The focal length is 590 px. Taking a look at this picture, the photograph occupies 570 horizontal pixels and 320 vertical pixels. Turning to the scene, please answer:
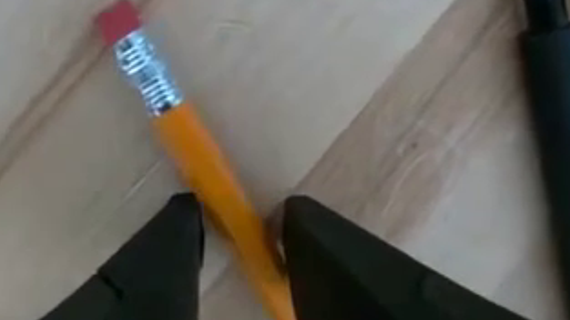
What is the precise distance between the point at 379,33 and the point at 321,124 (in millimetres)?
16

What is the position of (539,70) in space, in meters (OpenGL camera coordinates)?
(0.039, 0.014, -0.100)

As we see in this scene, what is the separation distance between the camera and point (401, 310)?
0.068m

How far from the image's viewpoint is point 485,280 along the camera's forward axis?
10.9cm

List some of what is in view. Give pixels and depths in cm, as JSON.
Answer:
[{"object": "orange pencil", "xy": [193, 151], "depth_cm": 8.8}]

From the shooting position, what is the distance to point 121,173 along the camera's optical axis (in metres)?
0.088

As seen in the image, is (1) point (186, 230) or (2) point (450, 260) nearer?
(1) point (186, 230)

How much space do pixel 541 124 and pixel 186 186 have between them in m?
0.058

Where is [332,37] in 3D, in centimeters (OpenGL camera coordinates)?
(0.7, 1.9, -9.1)

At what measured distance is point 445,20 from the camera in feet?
0.312

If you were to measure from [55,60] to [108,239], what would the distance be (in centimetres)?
2.9

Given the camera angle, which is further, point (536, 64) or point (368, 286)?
point (536, 64)

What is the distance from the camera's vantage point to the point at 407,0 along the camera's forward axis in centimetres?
9.3

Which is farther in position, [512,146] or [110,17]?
[512,146]

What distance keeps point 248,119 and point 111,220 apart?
0.086 ft

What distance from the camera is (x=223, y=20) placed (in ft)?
0.282

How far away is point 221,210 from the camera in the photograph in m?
0.092

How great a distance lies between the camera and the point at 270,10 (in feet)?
0.287
